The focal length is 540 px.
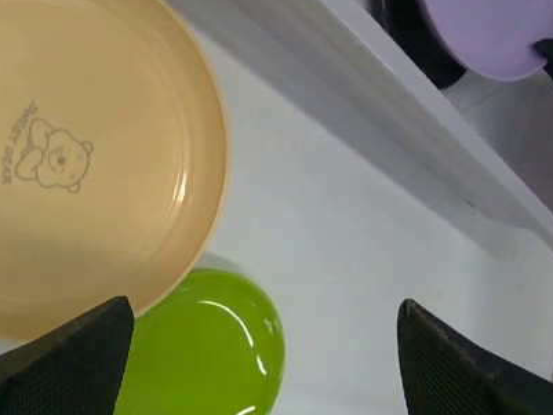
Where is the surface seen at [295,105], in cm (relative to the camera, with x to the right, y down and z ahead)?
(1.4, -7.5, 40.7)

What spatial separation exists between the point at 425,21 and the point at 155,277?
293 mm

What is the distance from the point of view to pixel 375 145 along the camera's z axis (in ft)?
1.544

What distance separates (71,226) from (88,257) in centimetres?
2.1

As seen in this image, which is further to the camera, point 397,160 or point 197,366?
point 397,160

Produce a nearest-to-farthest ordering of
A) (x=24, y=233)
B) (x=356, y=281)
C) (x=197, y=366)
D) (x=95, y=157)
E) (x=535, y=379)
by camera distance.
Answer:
(x=535, y=379) < (x=24, y=233) < (x=95, y=157) < (x=197, y=366) < (x=356, y=281)

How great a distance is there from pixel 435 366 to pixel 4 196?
249 mm

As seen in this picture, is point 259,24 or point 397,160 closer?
point 259,24

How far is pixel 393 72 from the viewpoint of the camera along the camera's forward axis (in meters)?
0.307

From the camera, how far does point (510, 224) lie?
20.92 inches

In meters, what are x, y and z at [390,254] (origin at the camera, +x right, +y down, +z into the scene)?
(0.106, 0.044, 0.500)

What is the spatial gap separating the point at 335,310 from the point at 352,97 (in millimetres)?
178

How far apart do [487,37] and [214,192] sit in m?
0.291

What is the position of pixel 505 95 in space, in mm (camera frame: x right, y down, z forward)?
(248, -121, 591)

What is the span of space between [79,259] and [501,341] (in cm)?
55.2

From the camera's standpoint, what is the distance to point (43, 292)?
297mm

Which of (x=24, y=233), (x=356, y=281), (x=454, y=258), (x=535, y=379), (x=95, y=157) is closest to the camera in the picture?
(x=535, y=379)

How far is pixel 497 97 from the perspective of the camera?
58.1 cm

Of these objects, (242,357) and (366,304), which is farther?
(366,304)

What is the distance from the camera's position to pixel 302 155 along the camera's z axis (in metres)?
0.417

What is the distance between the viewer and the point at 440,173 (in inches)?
19.35

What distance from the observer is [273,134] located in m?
0.396

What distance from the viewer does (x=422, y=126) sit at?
37.7 cm
